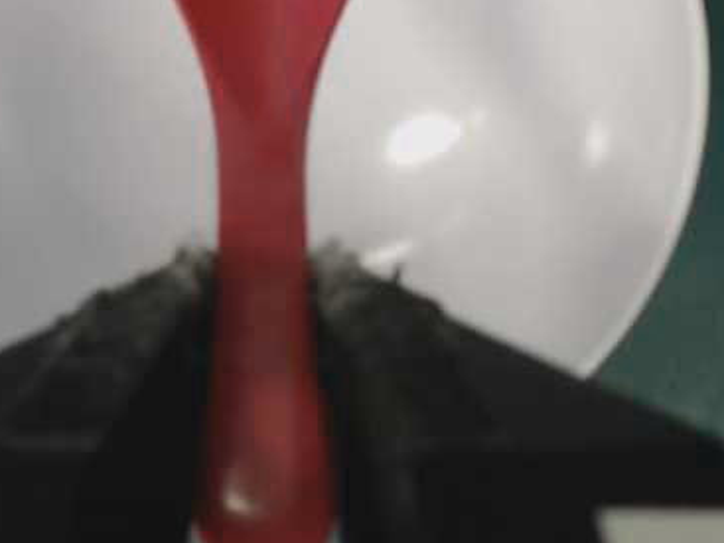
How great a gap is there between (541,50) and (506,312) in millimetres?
53

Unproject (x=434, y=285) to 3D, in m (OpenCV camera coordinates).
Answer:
(0.015, 0.003, 0.268)

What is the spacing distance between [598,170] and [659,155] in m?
0.02

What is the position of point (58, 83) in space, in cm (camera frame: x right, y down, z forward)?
(-6.4, -3.9, 26.5)

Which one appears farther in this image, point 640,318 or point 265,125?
point 640,318

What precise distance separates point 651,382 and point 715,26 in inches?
3.22

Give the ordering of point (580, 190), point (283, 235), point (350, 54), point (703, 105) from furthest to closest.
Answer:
point (350, 54), point (580, 190), point (703, 105), point (283, 235)

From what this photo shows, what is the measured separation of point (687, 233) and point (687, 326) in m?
0.02

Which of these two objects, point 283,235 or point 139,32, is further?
point 139,32

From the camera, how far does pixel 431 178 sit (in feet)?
0.90

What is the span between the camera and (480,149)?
10.63 inches

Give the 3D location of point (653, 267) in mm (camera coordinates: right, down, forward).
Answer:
(50, -1, 222)

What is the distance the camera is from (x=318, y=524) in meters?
0.15

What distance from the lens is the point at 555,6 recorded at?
9.82 inches

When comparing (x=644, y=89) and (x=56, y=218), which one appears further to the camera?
(x=56, y=218)

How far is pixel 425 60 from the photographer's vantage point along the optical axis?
0.27 metres

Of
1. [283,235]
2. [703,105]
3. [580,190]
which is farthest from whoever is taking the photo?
[580,190]

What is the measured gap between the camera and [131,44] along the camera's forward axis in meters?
0.27

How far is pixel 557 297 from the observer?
0.796 ft

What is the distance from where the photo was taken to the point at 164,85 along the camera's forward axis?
10.81 inches

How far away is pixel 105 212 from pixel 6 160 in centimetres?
2.5

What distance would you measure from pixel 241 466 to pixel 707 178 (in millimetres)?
166

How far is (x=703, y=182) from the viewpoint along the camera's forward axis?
0.29 m
